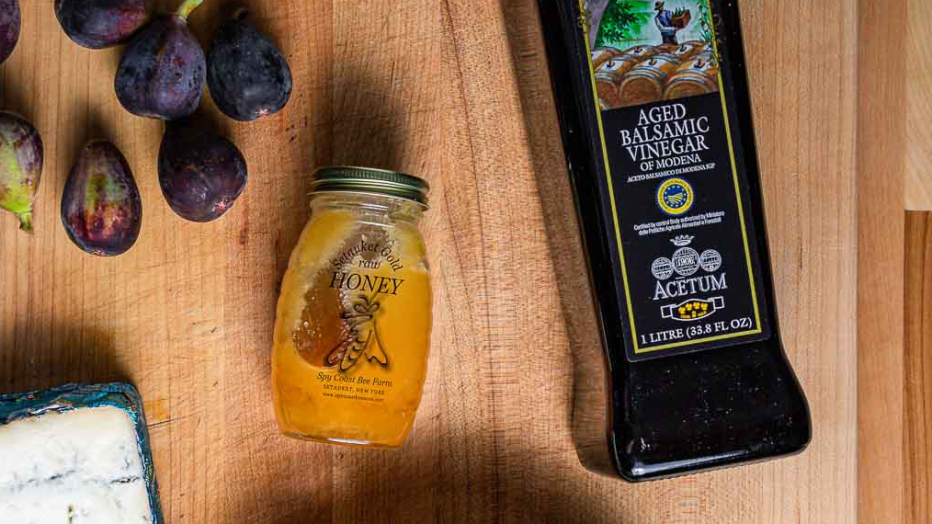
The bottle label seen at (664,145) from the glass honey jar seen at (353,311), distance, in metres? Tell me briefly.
About 0.142 m apart.
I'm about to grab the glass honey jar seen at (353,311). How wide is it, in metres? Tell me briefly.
About 0.062 m.
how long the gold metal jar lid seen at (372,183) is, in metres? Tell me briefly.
around 0.047 m
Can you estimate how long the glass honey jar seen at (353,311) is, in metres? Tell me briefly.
Looks like 0.113 m.
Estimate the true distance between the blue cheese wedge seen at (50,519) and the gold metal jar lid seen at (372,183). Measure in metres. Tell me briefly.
Estimated: 0.193 m.
